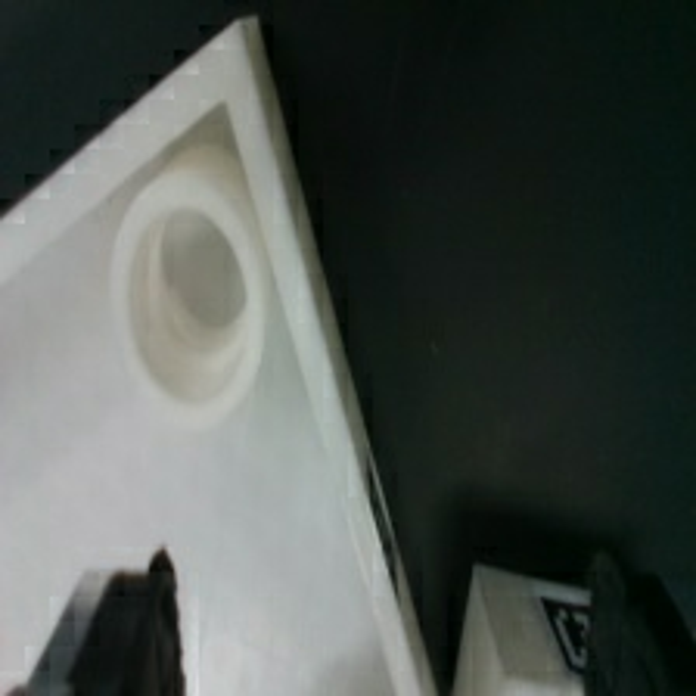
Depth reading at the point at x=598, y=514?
approx. 15.9 cm
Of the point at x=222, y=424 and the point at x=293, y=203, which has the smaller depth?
the point at x=293, y=203
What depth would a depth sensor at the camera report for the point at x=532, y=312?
approx. 14.3 cm
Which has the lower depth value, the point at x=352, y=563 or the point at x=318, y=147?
the point at x=318, y=147
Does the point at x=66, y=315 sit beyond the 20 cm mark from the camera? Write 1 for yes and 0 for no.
0
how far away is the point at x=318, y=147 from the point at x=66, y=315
approx. 7.2 cm
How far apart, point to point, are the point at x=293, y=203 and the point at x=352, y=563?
approx. 7.0 cm
